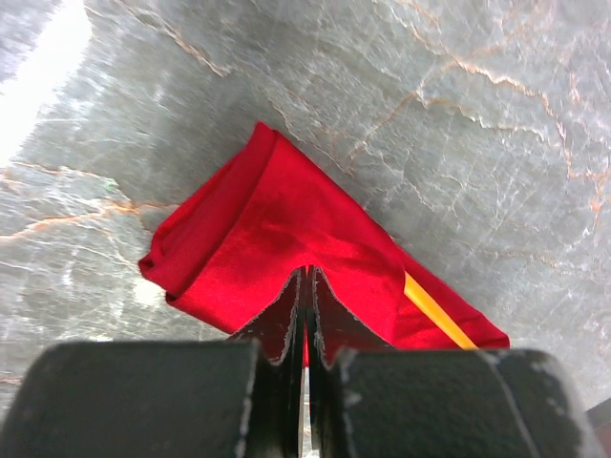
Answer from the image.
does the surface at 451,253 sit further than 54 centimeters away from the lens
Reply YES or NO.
NO
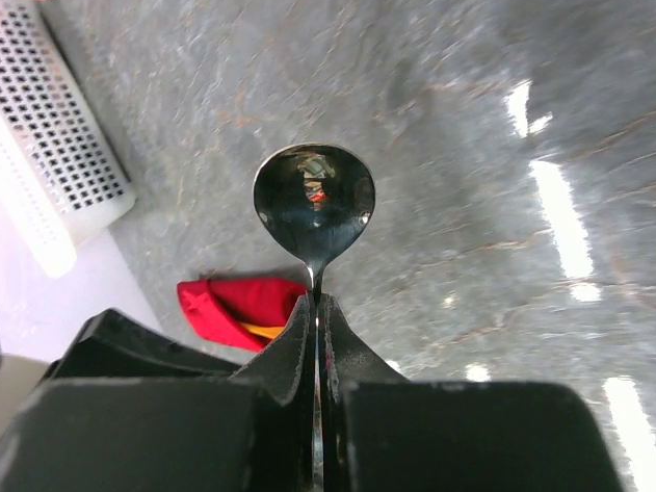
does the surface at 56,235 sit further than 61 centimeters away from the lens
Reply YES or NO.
NO
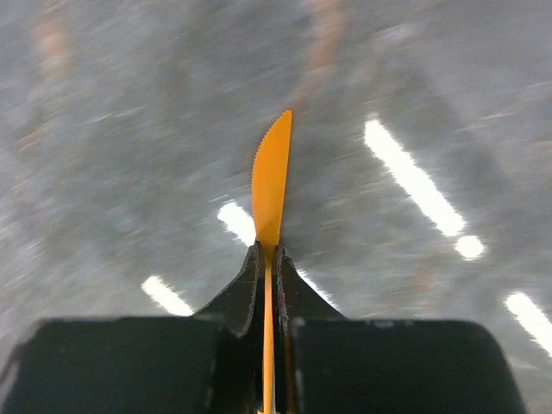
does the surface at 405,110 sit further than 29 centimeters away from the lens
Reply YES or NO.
NO
